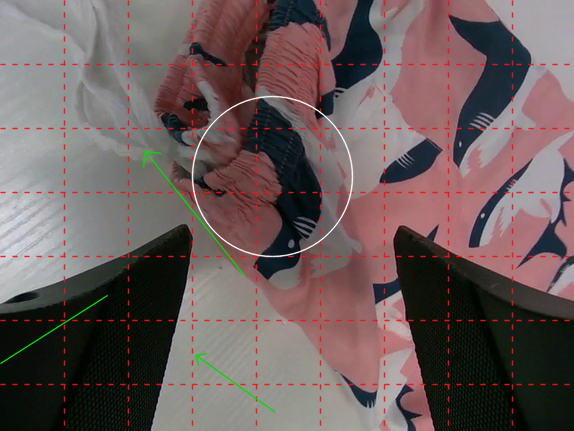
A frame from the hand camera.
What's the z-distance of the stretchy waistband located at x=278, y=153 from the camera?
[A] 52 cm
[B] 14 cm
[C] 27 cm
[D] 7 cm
B
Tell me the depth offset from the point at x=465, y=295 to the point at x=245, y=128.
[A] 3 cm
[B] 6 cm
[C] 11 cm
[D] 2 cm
B
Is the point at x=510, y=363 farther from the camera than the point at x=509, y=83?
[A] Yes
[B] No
B
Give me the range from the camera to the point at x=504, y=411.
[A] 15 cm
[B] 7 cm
B
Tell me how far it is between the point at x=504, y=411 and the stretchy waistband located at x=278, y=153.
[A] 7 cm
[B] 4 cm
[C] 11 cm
C
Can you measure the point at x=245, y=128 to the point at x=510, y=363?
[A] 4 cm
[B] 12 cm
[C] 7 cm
B
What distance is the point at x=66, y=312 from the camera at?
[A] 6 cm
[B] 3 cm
A
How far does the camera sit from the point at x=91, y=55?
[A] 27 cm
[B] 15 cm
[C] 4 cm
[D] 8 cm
B
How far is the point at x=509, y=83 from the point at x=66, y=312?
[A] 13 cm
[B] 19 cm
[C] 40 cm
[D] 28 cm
D
